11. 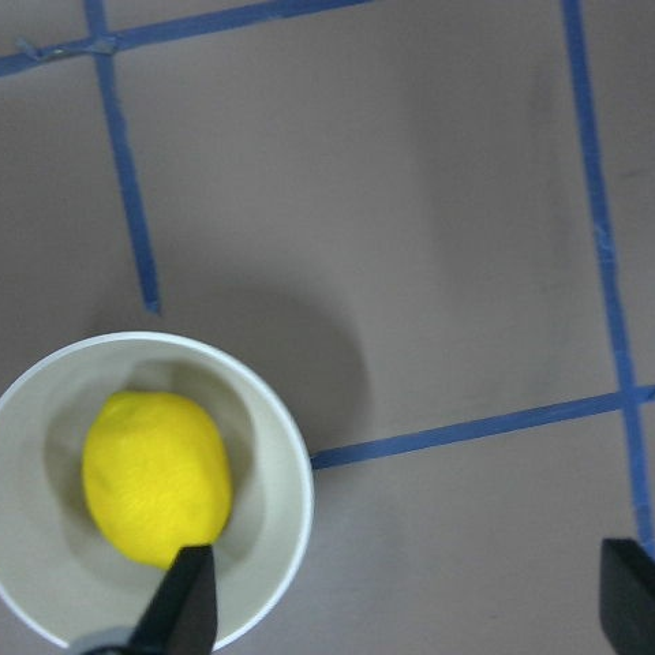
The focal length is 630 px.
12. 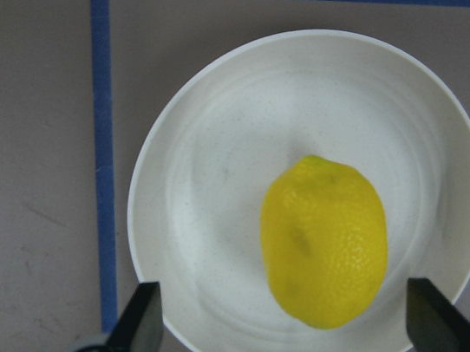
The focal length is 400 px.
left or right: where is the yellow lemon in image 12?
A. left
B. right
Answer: B
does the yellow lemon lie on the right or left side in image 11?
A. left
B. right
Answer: A
